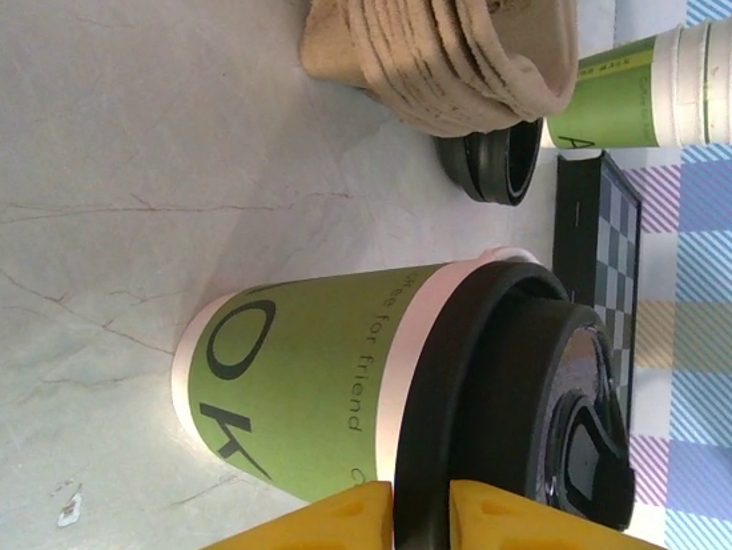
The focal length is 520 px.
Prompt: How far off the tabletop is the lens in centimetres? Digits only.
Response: 16.3

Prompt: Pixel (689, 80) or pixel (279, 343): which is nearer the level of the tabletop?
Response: pixel (279, 343)

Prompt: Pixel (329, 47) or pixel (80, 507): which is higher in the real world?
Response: pixel (329, 47)

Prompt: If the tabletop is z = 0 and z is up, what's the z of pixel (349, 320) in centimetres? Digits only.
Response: 8.1

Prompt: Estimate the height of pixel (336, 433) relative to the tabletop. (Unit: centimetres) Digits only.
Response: 8.6

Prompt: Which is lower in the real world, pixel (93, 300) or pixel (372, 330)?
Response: pixel (93, 300)

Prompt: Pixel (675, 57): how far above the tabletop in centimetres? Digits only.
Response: 11.0

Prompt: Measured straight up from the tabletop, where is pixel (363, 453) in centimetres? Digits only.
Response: 9.5

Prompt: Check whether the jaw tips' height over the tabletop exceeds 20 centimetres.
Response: No

